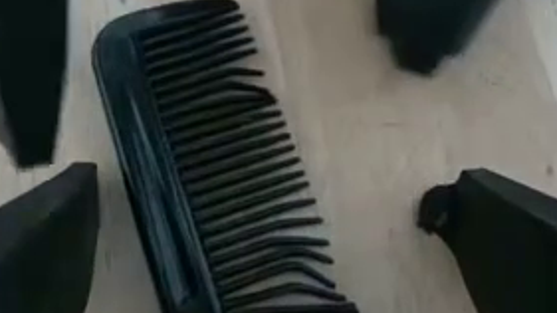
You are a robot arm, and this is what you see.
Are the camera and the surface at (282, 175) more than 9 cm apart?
yep
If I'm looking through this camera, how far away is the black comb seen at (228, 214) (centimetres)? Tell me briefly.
Close to 11.0 cm.
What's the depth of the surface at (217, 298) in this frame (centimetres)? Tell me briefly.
Estimated at 10.7 cm.
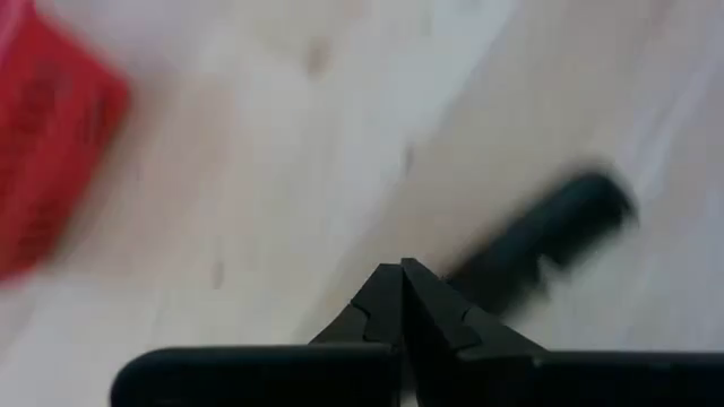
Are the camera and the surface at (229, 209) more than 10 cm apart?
yep
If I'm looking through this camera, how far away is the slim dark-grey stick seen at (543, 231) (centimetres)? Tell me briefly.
Close to 13.1 cm.
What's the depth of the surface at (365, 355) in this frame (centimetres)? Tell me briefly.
Estimated at 3.5 cm.
